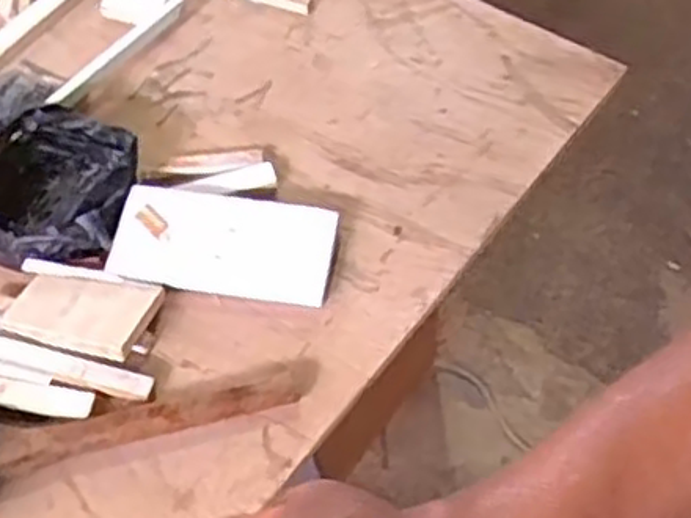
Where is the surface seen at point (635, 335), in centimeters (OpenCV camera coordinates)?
(53.0, 13.9, 170.8)

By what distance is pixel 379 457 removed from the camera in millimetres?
1564

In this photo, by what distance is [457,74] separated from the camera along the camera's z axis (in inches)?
41.17

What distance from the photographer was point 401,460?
61.59 inches

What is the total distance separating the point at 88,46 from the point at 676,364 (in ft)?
2.914

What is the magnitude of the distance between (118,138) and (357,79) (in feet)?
0.895

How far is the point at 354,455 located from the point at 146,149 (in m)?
0.725

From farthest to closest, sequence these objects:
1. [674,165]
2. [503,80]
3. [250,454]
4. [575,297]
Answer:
[674,165] → [575,297] → [503,80] → [250,454]

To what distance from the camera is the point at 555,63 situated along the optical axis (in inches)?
41.26

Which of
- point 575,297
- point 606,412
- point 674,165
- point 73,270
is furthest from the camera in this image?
point 674,165

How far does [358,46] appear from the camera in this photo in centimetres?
107.6

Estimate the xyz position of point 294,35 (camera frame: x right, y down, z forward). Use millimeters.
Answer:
(-59, -261, 1097)

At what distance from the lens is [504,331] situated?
1667 millimetres

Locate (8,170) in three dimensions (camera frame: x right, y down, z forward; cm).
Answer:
(-35.0, -9.2, 98.5)

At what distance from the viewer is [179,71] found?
3.553ft

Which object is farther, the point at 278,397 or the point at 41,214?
the point at 41,214

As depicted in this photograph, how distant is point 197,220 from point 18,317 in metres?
0.194

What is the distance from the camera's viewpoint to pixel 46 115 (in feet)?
3.175

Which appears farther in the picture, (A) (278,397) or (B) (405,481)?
(B) (405,481)

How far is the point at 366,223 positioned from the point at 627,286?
3.069 feet

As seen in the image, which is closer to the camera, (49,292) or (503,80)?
(49,292)

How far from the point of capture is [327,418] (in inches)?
33.34

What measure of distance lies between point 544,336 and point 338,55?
79.6 cm
